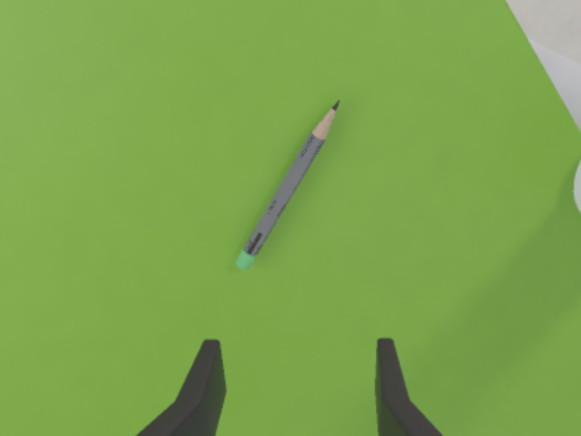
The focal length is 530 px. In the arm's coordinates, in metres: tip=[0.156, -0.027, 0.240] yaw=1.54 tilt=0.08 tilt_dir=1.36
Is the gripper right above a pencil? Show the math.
Pencil: pixel (286, 191)
Where the gripper would land: (294, 106)
Offset right in the picture ≈ -0.007 m
Offset up in the picture ≈ -0.051 m
Picture right, in the arm's axes = (cos(yaw), sin(yaw)) = (cos(1.54), sin(1.54)) = (0.031, 1.000)
Picture up, in the arm's axes = (-sin(yaw), cos(yaw)) = (-1.000, 0.031)
Move = offset right × picture right + offset up × picture up = -0.007 × (0.031, 1.000) + (-0.051) × (-1.000, 0.031) = (0.051, -0.009) m
New position = tip + move = (0.156, -0.027) + (0.051, -0.009) = (0.207, -0.036) m
Distance to move = √(0.051² + (-0.009)²) = 0.052 m
Lined up (within 0.02 m)? 0.052 ≥ 0.02, so no
